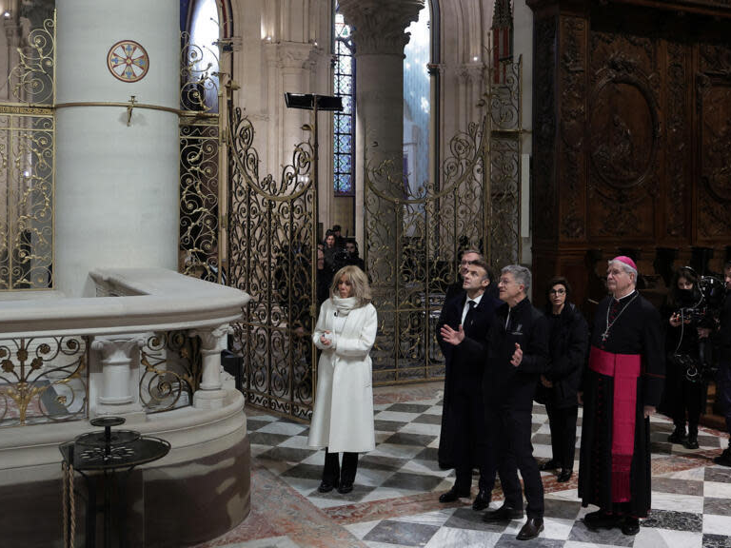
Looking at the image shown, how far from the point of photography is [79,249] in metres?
7.06

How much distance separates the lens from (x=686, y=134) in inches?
415

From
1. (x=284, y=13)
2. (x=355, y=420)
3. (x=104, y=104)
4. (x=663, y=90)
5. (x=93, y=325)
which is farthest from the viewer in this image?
(x=284, y=13)

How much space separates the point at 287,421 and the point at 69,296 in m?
2.32

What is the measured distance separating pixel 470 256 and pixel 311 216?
96.1 inches

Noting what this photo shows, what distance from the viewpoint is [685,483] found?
630 cm

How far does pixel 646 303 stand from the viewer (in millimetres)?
5105

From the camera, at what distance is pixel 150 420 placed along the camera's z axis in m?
4.84

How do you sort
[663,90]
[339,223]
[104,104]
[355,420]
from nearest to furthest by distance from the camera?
[355,420]
[104,104]
[663,90]
[339,223]

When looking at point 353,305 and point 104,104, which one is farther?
point 104,104

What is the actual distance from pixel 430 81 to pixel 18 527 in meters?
20.9

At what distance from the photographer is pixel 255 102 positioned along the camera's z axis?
1875 cm

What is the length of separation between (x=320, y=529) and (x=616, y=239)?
6.10 meters

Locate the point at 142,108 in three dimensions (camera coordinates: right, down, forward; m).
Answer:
(-1.90, -1.41, 7.14)

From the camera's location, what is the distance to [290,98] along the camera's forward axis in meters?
7.96

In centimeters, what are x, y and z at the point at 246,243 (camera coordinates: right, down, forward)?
(-118, -31, 841)

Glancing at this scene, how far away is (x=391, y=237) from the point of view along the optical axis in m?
12.7

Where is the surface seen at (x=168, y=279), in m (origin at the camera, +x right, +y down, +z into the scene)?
(-1.43, 0.04, 6.10)

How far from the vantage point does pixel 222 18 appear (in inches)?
763

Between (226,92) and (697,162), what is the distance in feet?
19.8

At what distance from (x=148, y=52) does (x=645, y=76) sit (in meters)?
6.01

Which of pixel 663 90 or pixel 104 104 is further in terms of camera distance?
pixel 663 90

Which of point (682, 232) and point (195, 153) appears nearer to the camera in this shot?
point (195, 153)
